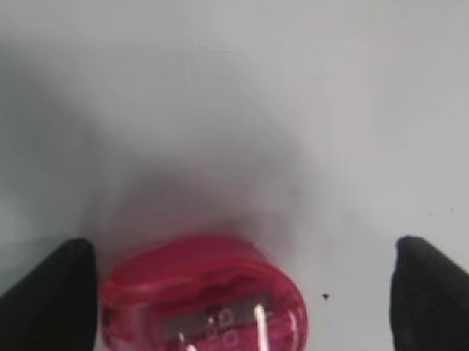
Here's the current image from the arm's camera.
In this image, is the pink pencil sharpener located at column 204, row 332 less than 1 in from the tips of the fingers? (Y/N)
Y
